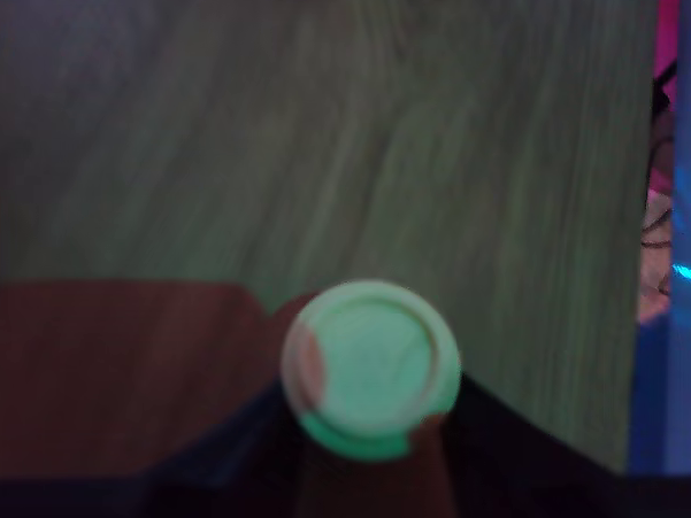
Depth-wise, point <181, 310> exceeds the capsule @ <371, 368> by 5.2 centimetres.
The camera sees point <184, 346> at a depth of 13.8 centimetres.
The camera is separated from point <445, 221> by 16.6 centimetres.
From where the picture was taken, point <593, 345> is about 15.9 centimetres away.
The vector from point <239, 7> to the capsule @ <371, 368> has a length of 15.0 centimetres.
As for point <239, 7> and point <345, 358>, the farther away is point <239, 7>.
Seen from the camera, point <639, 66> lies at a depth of 20.9 centimetres.
